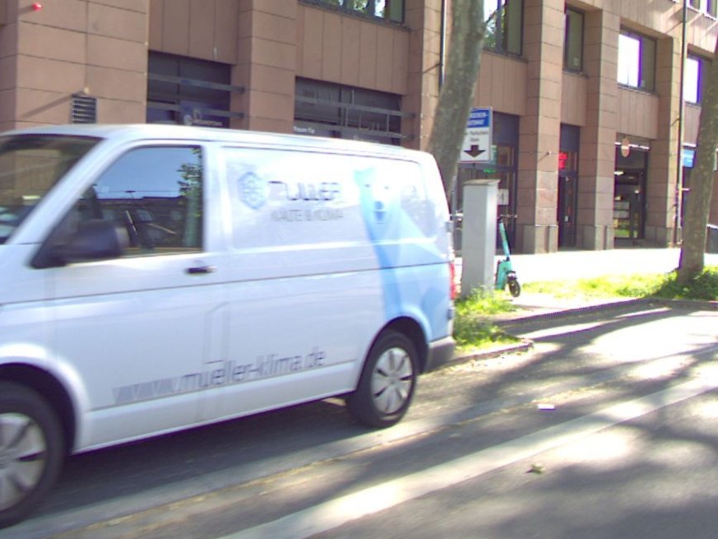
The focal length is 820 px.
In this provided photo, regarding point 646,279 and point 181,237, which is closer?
point 181,237

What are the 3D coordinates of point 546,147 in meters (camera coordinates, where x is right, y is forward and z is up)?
(5.13, 24.52, 3.35)

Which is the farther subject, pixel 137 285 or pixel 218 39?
pixel 218 39

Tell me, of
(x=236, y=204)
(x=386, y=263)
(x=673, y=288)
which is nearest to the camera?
(x=236, y=204)

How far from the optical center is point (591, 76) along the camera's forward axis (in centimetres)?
2725

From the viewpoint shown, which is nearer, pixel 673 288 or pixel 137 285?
pixel 137 285

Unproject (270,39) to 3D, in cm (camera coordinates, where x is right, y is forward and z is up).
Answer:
(-172, 1584, 436)

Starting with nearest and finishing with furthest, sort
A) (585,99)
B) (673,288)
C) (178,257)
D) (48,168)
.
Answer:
(48,168)
(178,257)
(673,288)
(585,99)

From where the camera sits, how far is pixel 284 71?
1621cm

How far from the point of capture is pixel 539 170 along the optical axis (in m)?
25.6

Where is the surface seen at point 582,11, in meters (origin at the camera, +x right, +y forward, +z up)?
(6.94, 27.53, 7.93)

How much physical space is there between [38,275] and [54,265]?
3.8 inches

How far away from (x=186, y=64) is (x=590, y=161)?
16228 mm

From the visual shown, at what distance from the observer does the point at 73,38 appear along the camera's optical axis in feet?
40.6

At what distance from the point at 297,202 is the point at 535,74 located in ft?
67.3

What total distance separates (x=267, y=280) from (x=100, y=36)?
957cm

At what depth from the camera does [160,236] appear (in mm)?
4586

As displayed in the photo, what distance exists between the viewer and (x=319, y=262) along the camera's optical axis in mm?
5157

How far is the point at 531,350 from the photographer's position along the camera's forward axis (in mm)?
8944

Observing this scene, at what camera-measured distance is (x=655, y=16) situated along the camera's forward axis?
29.6m

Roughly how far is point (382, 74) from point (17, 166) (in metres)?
16.0

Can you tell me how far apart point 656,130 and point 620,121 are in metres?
3.60

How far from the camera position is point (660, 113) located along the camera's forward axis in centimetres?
3141
